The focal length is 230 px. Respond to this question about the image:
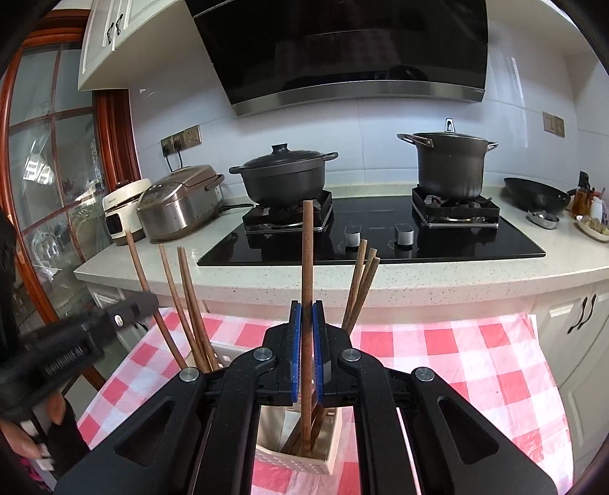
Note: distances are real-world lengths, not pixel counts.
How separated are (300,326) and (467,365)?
1.095 feet

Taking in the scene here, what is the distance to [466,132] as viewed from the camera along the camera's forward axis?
0.659 m

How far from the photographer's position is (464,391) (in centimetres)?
23.2

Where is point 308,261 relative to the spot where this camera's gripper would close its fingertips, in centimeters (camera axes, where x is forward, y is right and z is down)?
(-0.7, 0.0, -3.2)

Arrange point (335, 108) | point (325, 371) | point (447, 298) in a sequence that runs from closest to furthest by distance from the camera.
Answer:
point (325, 371) < point (447, 298) < point (335, 108)

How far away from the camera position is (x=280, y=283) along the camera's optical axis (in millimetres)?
395

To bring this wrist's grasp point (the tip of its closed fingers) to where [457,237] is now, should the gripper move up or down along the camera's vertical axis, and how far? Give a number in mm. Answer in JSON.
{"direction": "up", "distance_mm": 68}

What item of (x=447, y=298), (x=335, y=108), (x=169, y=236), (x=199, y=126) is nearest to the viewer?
(x=447, y=298)

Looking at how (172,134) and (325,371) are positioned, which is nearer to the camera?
(325,371)

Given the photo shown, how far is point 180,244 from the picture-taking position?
0.666 m

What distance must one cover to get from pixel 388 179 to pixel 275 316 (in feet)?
2.205

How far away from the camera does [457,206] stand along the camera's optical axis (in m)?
0.476

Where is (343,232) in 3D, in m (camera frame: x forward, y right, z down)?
(0.543, 0.086, -0.046)

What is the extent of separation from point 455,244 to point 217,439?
504 millimetres

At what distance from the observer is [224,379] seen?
0.066 m

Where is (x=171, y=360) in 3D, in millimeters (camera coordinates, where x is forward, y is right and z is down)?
(366, -261, 212)

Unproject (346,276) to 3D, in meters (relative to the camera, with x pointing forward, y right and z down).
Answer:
(0.386, 0.068, 0.041)

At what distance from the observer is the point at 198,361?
0.635 feet

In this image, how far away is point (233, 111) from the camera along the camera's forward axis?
81.6cm

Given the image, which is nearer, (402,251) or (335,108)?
(402,251)

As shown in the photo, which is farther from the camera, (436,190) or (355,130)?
(355,130)

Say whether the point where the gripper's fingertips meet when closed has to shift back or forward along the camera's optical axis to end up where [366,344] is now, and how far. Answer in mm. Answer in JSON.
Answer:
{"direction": "forward", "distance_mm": 233}

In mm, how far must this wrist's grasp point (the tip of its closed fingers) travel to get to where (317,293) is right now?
242

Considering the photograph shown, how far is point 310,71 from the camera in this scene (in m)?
0.579

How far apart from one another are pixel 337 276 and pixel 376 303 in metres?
0.079

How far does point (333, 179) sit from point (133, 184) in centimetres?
83.5

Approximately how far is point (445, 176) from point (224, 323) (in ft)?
1.963
